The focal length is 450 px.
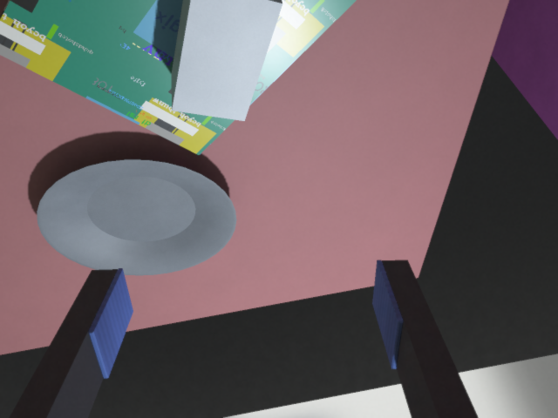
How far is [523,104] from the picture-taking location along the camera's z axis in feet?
5.39

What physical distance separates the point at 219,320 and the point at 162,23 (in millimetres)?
2531

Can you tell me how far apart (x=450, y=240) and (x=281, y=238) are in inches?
81.49

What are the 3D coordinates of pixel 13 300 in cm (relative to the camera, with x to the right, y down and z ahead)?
(-29.2, 10.0, 49.4)

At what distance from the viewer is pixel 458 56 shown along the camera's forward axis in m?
0.33

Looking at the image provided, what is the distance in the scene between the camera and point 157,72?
277 mm

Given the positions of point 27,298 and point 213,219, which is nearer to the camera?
point 213,219

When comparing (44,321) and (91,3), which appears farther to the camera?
(44,321)

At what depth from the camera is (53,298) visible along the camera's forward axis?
0.50 metres

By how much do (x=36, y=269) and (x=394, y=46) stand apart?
39.8 cm

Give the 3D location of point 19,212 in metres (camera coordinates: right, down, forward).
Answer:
(-0.224, 0.003, 0.388)

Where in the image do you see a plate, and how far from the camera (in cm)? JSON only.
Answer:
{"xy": [136, 217], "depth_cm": 41.0}

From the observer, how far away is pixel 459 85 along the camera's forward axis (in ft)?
1.16

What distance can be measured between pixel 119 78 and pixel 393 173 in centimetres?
25.9

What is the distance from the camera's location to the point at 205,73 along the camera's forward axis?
0.24m

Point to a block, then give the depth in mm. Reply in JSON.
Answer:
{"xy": [221, 55], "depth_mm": 235}

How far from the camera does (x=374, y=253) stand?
1.767 feet

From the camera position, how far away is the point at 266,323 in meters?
2.79

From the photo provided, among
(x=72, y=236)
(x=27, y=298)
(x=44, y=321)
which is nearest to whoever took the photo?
(x=72, y=236)
